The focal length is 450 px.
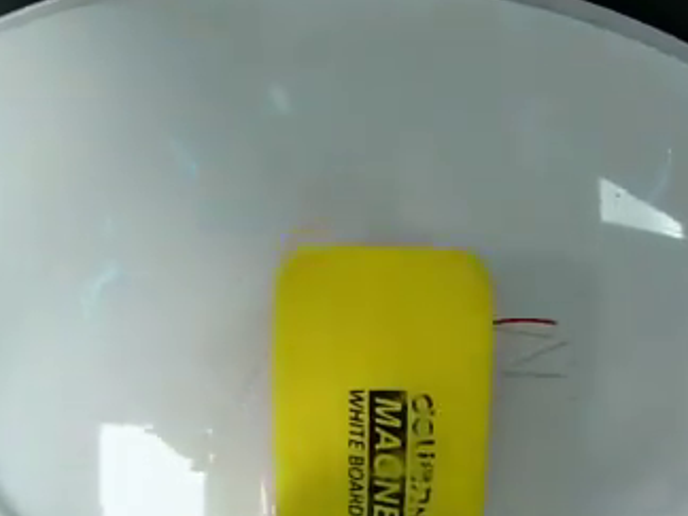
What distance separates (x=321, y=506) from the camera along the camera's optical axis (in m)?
0.079

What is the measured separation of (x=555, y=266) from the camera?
0.128 meters

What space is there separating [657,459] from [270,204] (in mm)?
152

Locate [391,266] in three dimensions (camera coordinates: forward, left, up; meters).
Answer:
(0.092, -0.010, -0.002)

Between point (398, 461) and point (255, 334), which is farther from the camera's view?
point (255, 334)

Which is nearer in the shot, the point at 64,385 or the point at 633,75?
the point at 64,385

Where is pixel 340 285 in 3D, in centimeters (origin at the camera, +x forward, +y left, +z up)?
(9.1, 0.1, -0.6)

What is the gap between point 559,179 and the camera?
135mm

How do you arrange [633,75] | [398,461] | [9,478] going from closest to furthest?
[398,461]
[9,478]
[633,75]

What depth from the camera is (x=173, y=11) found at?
16.3 cm

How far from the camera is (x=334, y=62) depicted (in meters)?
0.149

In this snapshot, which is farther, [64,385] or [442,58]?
[442,58]

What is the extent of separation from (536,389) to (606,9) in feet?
0.563

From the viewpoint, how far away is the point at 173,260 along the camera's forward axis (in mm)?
134

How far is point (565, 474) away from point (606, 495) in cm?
1.8

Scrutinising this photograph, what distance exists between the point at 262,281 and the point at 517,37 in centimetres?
13.1

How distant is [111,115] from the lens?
0.150 meters

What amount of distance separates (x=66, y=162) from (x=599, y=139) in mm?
196

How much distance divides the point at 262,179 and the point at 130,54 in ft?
0.299

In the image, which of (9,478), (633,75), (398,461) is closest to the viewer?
(398,461)

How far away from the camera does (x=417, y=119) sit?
0.142 m

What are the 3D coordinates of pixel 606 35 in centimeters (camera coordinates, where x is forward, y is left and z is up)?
(15.2, -10.7, 10.2)

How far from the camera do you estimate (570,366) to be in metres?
0.120
